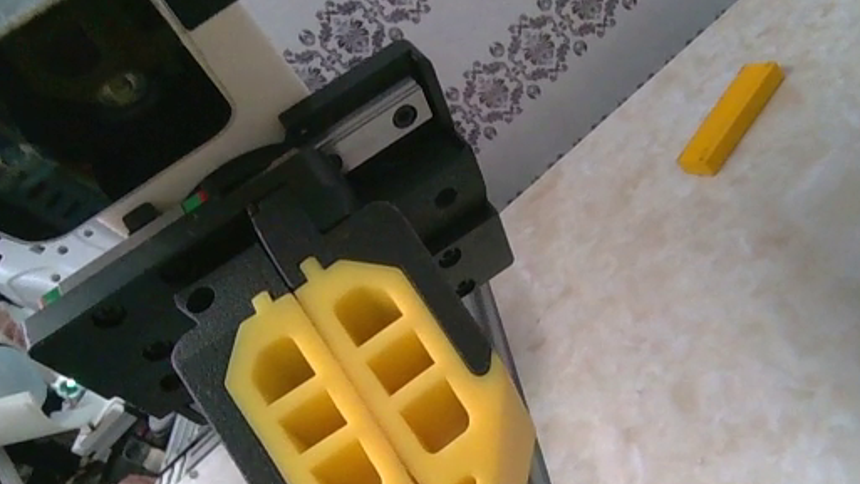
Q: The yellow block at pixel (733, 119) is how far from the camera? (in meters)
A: around 0.457 m
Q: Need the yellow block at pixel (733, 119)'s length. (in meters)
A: around 0.095 m
